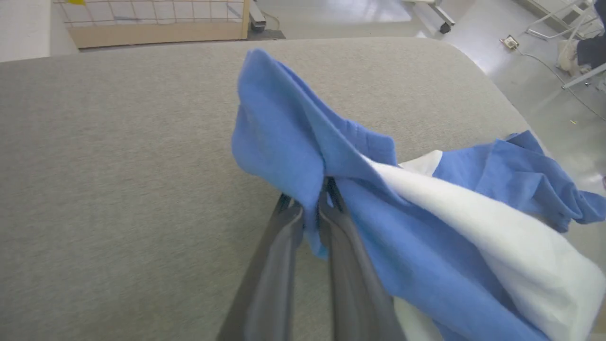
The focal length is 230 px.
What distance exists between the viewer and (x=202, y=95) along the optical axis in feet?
0.667

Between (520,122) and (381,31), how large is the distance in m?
0.910

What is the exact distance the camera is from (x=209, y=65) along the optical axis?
22.5cm

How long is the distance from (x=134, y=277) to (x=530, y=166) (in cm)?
41.8

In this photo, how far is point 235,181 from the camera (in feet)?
0.572

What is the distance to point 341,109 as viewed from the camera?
0.252 m

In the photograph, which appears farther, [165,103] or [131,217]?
[165,103]

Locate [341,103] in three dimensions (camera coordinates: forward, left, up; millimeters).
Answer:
(257, -43, 64)

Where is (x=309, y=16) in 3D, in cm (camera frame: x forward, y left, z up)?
(98.2, -2.8, 62.1)

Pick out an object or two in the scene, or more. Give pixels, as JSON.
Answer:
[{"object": "garment", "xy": [293, 142]}]

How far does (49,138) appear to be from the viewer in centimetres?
14.7

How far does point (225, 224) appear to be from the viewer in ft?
0.518

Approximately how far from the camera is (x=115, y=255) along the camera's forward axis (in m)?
0.130

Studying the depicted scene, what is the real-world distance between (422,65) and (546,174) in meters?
0.230

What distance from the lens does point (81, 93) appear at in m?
0.171

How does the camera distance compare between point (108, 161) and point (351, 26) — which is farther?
point (351, 26)

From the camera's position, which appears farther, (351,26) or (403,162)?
(351,26)

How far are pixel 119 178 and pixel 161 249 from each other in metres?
0.057
